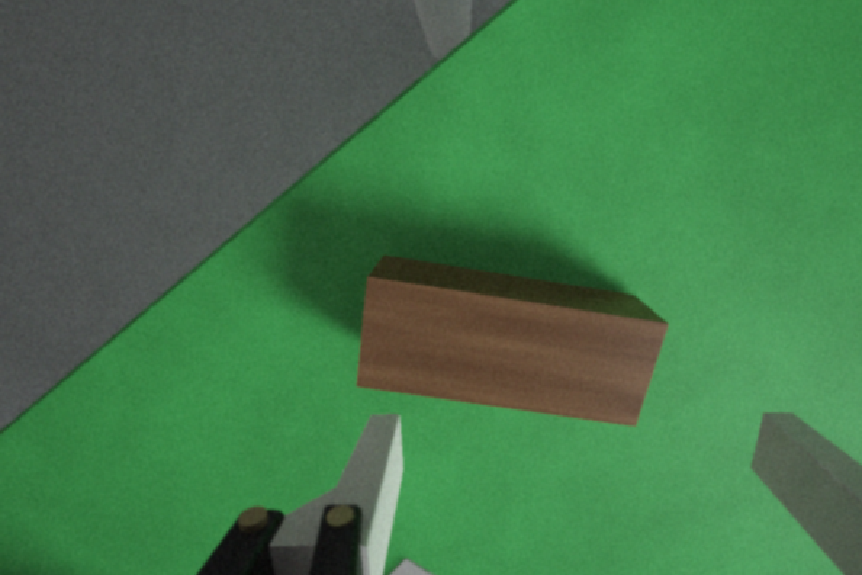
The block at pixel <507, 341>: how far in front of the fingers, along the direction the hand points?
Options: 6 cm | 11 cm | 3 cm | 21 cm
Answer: 6 cm
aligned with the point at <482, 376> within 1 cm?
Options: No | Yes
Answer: No
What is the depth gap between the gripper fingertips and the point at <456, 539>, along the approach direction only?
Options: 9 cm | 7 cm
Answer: 9 cm
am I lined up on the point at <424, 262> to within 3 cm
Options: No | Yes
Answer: No
